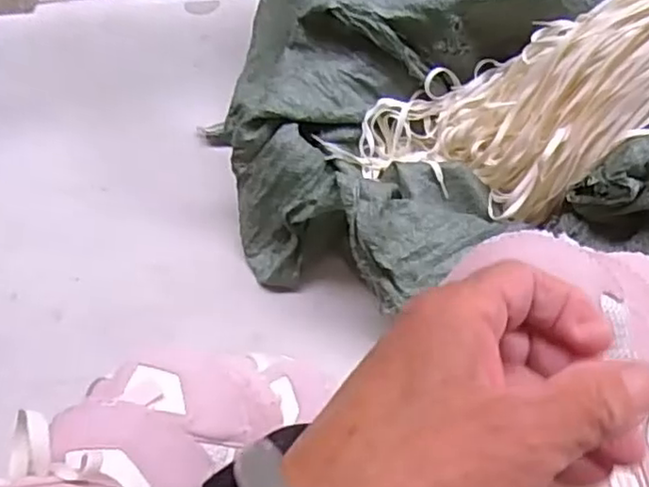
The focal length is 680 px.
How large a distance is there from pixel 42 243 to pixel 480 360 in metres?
0.78

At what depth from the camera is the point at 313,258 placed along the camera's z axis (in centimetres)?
81.5

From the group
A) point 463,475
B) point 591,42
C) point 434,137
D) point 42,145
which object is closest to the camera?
point 463,475

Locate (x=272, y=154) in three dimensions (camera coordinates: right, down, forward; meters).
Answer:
(-0.056, -0.103, 0.797)

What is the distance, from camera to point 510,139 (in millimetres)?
749

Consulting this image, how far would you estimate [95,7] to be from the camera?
1055mm

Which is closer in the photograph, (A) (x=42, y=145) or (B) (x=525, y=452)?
(B) (x=525, y=452)

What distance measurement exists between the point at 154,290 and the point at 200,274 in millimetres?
55

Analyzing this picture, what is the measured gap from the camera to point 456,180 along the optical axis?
766mm

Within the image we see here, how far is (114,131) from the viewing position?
96.7 cm

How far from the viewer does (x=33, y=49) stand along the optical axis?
103.8 centimetres

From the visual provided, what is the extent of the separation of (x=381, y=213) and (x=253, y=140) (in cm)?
18.8

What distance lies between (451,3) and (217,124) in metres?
0.37

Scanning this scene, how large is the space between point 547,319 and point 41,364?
0.70 metres

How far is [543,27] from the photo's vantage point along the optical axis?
2.419ft

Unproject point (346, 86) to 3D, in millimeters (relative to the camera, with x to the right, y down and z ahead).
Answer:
(29, -191, 820)

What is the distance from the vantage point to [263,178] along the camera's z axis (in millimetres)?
805

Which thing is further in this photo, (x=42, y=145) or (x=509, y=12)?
(x=42, y=145)

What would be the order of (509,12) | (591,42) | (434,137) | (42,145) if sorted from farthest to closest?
(42,145), (434,137), (509,12), (591,42)

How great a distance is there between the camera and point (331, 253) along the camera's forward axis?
0.82m

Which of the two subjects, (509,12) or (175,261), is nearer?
(509,12)

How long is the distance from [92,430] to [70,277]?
1.543 ft

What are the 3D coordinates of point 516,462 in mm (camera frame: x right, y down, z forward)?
(48, 55, 165)
